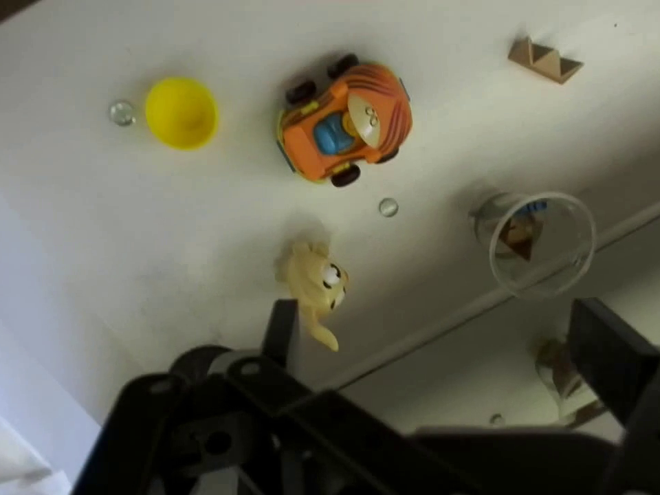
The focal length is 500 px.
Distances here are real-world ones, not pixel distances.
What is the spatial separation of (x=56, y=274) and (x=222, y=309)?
0.532ft

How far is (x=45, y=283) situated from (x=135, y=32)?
0.237 meters

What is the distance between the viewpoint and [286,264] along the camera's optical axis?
1.535ft

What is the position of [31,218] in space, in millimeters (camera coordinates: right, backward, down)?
(-278, -478, -27)

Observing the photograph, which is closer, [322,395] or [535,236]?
[322,395]

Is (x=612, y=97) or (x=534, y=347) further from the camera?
(x=534, y=347)

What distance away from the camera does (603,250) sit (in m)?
0.565

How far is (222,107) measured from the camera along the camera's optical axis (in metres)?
0.464

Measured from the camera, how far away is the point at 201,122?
1.480ft

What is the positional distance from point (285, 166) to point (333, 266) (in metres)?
0.118

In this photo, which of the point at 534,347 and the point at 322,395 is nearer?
the point at 322,395

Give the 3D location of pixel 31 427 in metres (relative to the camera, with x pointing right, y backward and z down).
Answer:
(-0.193, -0.331, 0.117)

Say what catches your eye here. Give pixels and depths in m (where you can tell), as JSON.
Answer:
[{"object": "yellow cup", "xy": [182, 114], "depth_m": 0.452}, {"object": "clear cup", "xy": [542, 244]}, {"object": "orange toy car", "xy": [346, 124], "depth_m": 0.425}]

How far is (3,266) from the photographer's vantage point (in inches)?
16.23

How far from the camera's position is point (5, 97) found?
1.446ft

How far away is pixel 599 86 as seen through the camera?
0.500 m

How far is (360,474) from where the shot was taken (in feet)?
0.256

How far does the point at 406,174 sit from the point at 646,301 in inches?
12.17
